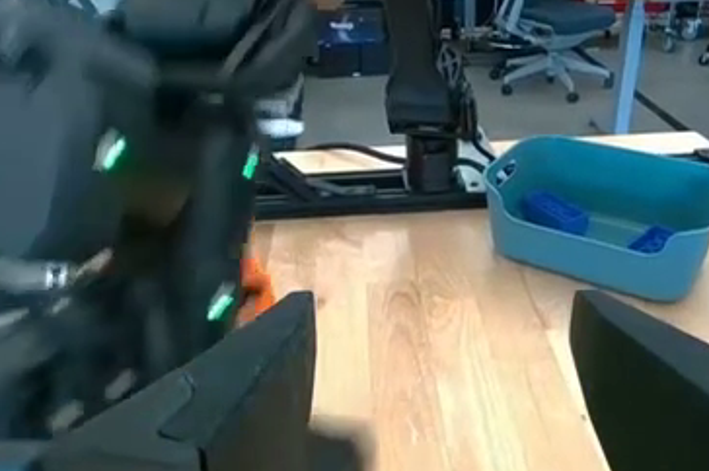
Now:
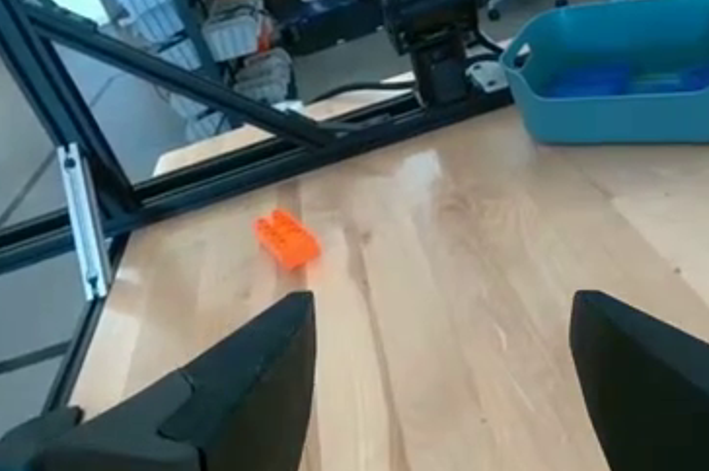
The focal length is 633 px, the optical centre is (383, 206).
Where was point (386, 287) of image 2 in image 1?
[324, 357]
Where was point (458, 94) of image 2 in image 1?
[441, 186]
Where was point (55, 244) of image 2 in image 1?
hidden
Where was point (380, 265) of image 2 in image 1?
[325, 334]
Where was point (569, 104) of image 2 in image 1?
[534, 230]
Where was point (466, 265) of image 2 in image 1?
[401, 357]
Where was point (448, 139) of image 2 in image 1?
[422, 225]
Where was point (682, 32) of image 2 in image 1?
[652, 189]
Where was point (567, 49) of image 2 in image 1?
[549, 173]
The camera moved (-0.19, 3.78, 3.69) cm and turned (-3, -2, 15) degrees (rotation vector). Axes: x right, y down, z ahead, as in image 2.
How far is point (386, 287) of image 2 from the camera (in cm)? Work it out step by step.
Same point in image 1: (324, 357)
Lens distortion: small
Corrected for the turn = (324, 357) rotated by (3, 2, -15) degrees = (383, 330)
Parallax in y = 330 - 287 = 43 px
Pixels from centre = 330 - 206 = 124 px
Depth = (focal length · move down - pixels from centre · move ahead) / parallax = (633 · 3.78 - 124 · 3.69) / 43 = (2392.74 - 457.56) / 43 = 1935.18 / 43 = 45.0 cm
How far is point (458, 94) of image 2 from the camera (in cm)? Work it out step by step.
Same point in image 1: (441, 186)
Lens distortion: small
Corrected for the turn = (441, 186) rotated by (3, 2, -15) degrees = (452, 136)
Parallax in y = 136 - 94 = 42 px
Pixels from centre = 136 - 206 = -70 px
Depth = (focal length · move down - pixels from centre · move ahead) / parallax = (633 · 3.78 - (-70) · 3.69) / 42 = (2392.74 - (-258.3)) / 42 = 2651.04 / 42 = 63.1 cm
